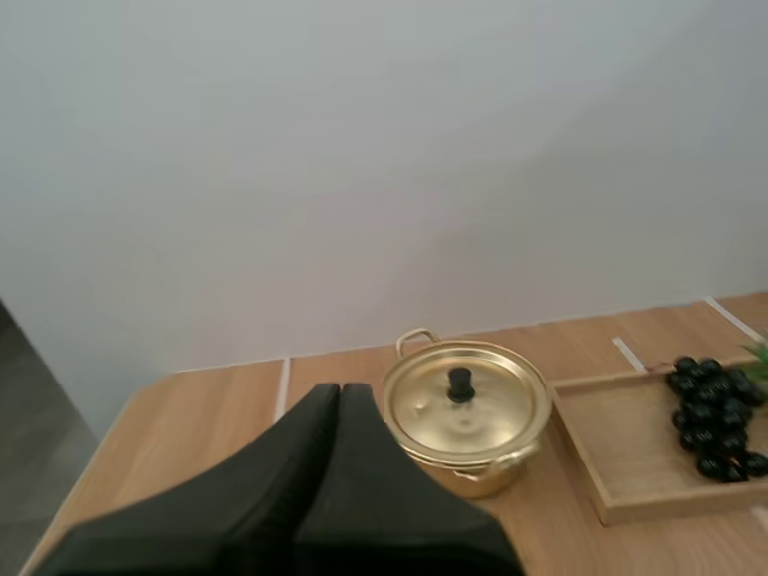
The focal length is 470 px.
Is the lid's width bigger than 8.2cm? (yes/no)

yes

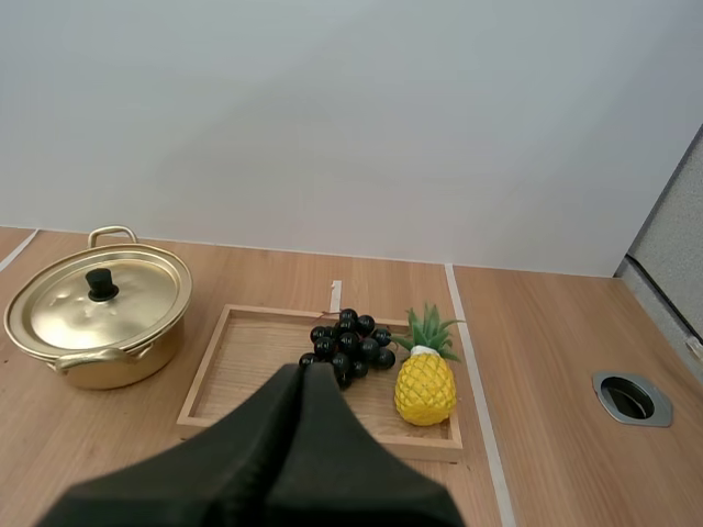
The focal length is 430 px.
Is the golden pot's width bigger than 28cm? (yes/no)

no

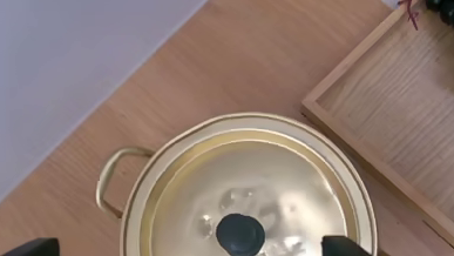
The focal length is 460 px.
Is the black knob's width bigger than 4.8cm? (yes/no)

no

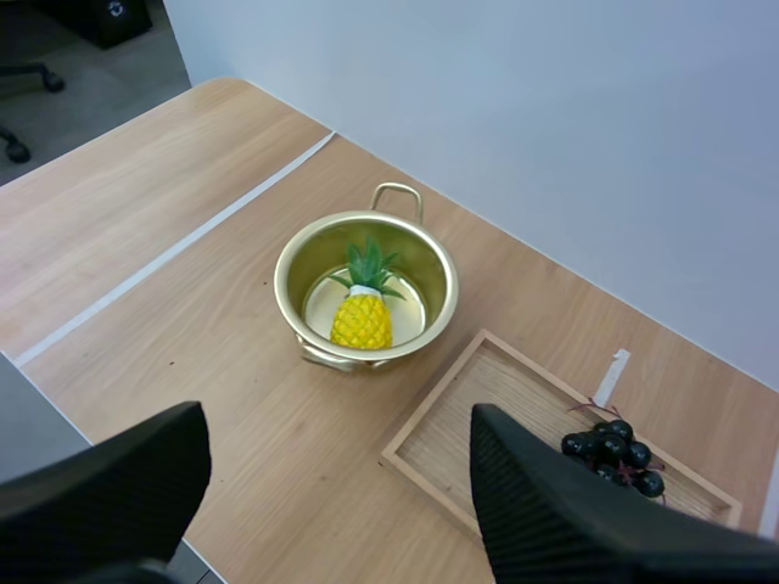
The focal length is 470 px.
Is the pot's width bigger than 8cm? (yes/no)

yes

